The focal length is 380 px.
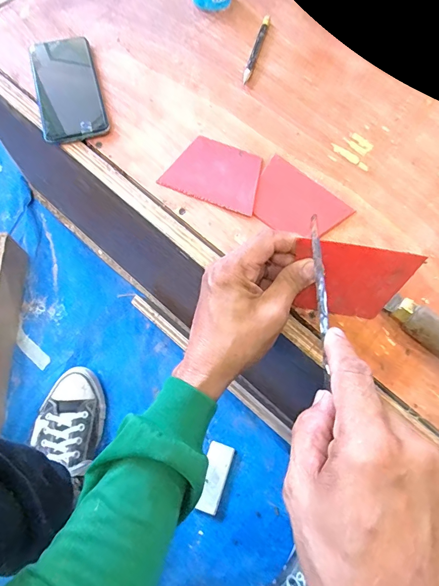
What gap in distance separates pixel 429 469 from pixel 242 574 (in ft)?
1.771

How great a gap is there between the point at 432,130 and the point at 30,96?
0.486 m

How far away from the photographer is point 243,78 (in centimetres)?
47.6

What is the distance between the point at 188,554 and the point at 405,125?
0.675 m

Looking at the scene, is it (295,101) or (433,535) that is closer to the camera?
(433,535)

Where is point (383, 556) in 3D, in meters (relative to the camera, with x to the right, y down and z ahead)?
(0.072, 0.115, 0.167)

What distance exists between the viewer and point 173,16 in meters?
0.509

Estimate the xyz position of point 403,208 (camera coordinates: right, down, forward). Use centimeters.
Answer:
(20.4, -9.4, 42.3)

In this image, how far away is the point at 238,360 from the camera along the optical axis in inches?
12.49

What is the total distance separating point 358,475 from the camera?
0.178 metres

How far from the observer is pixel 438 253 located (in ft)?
1.327

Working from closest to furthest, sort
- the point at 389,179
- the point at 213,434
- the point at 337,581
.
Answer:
1. the point at 337,581
2. the point at 389,179
3. the point at 213,434

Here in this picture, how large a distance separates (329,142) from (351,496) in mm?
393

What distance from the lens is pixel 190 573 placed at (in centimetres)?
57.5

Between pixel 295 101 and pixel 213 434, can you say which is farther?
pixel 213 434

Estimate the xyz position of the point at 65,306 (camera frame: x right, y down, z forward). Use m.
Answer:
(-0.284, 0.025, 0.700)

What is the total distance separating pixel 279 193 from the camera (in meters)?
0.421

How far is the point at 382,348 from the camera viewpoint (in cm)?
36.9

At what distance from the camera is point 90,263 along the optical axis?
739 mm

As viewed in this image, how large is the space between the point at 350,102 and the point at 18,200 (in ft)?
2.132

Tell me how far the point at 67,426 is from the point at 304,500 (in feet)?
1.672

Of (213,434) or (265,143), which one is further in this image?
(213,434)

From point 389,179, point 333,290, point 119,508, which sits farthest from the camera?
point 389,179
